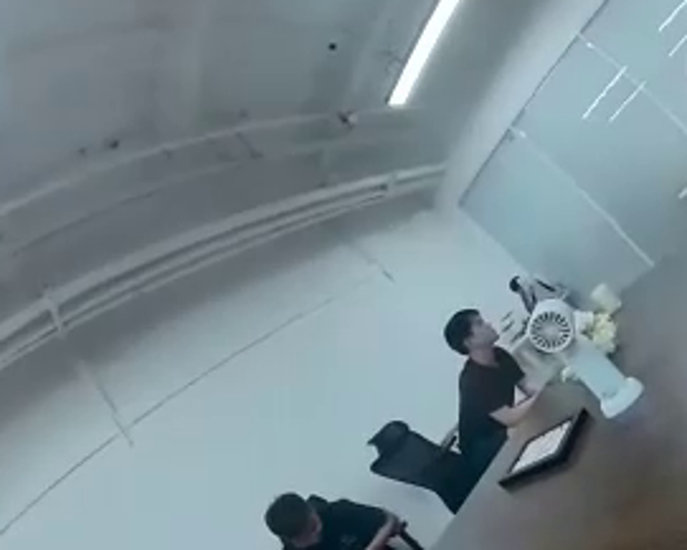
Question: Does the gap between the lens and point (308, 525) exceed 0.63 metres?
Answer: yes

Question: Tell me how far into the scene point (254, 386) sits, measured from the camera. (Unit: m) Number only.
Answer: 2.664

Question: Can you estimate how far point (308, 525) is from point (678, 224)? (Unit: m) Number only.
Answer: 3.607

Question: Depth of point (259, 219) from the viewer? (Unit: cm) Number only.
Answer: 301.6

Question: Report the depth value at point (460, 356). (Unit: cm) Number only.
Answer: 317.9

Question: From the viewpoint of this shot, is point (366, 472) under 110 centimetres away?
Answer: no

